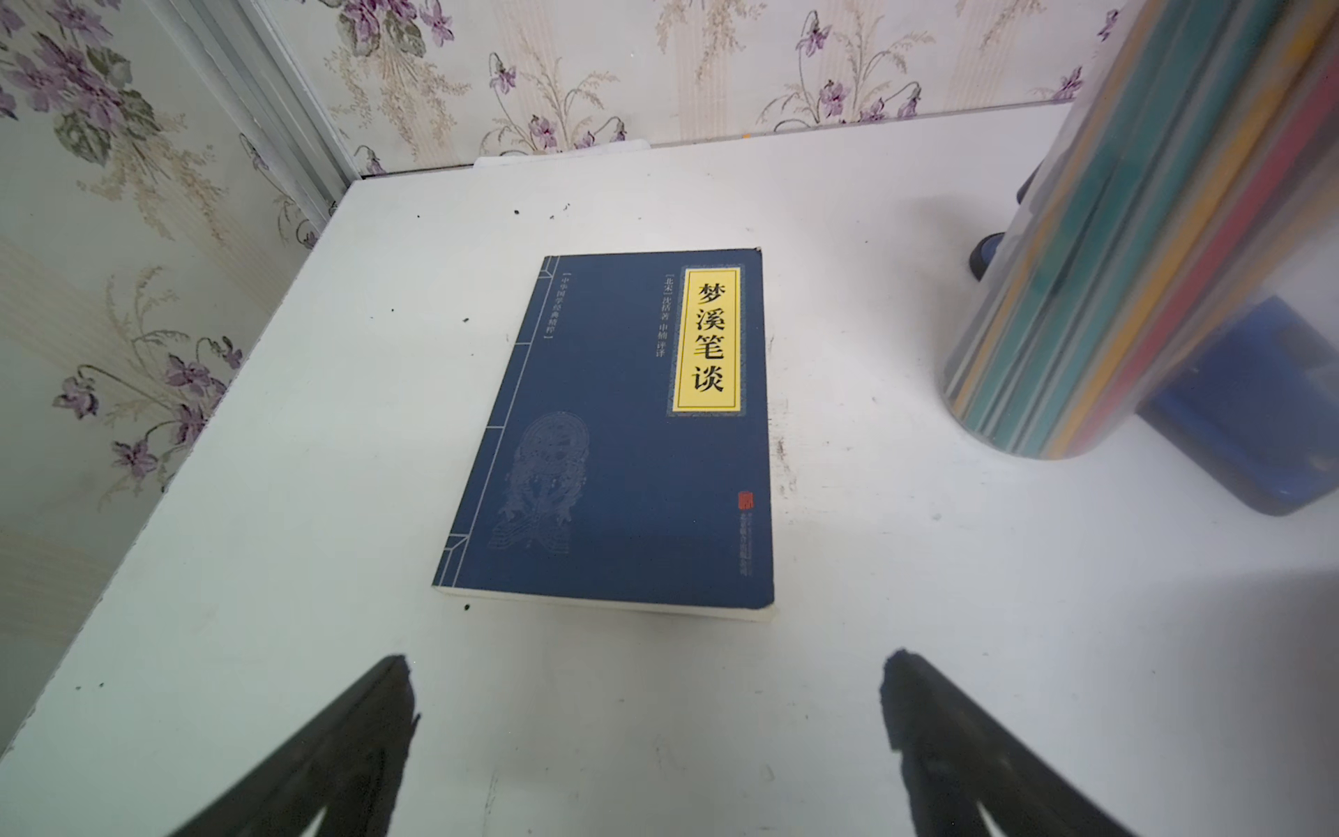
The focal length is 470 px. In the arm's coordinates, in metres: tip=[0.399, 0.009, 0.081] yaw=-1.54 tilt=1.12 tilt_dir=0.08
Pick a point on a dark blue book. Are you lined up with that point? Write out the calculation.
Dark blue book: at (622, 450)
Spot straight below the gripper: (685, 720)
Error right in the image ≈ -0.024 m
Error up in the image ≈ 0.094 m
Image right, in the arm's axes = (cos(yaw), sin(yaw)) = (cos(-1.54), sin(-1.54)) = (0.031, -1.000)
Image up, in the arm's axes = (-sin(yaw), cos(yaw)) = (1.000, 0.031)
Move = error right × image right + error up × image up = -0.024 × (0.031, -1.000) + 0.094 × (1.000, 0.031) = (0.093, 0.027) m
Goal = tip + move = (0.399, 0.009) + (0.093, 0.027) = (0.492, 0.036) m
Length of the move = √(0.093² + 0.027²) = 0.097 m
Lined up (within 0.02 m)? 0.097 ≥ 0.02, so no
